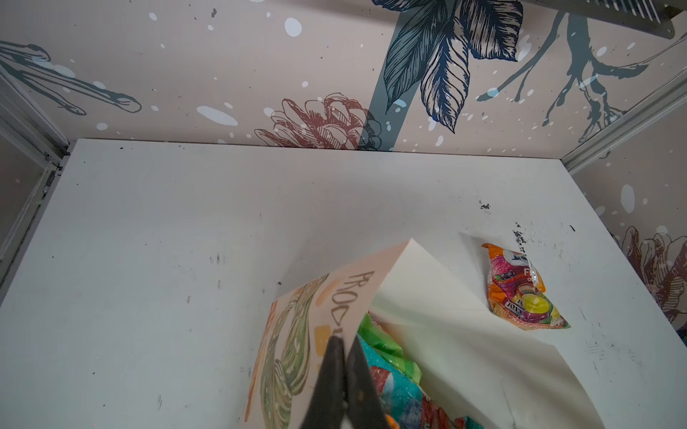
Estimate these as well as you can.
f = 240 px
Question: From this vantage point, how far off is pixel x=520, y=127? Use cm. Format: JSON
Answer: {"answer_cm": 58.8}

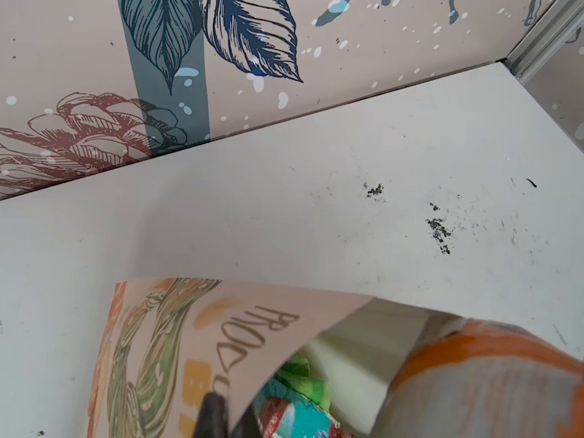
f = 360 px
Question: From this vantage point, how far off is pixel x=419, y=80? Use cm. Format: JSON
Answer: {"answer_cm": 65.6}

